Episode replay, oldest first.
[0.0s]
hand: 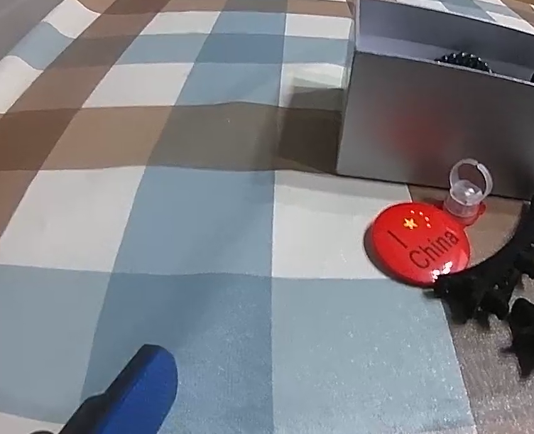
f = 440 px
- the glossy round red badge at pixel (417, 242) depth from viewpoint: 16.7 centimetres
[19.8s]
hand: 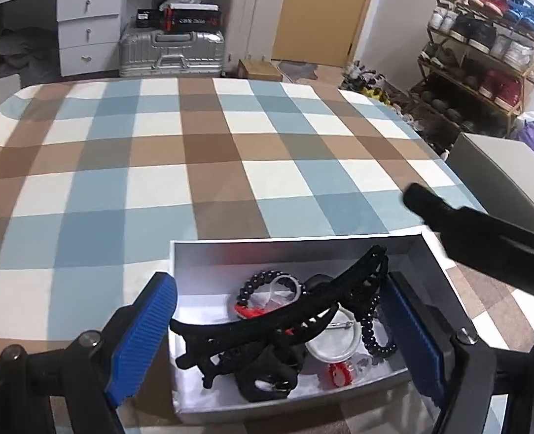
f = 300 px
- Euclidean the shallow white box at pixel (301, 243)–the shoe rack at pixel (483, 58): 160.5 centimetres
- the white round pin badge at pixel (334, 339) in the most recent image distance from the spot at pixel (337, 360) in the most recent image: 1.4 centimetres
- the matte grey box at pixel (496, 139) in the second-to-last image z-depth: 17.7 centimetres
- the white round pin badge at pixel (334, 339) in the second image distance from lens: 18.0 centimetres
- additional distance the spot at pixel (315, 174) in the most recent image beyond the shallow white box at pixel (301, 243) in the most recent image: 16.0 centimetres
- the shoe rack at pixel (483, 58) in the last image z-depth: 108.1 centimetres
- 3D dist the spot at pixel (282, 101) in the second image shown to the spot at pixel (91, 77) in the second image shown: 133.7 centimetres
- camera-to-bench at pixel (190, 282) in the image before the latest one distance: 16.1 centimetres
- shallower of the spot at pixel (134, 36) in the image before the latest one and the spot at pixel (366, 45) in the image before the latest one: the spot at pixel (366, 45) in the image before the latest one
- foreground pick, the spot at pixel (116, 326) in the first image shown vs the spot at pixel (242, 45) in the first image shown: the spot at pixel (116, 326) in the first image shown
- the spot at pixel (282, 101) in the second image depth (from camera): 48.3 centimetres
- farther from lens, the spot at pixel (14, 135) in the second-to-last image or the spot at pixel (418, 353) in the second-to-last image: the spot at pixel (14, 135) in the second-to-last image
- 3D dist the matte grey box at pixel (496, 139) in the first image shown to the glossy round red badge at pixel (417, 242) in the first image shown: 6.4 centimetres
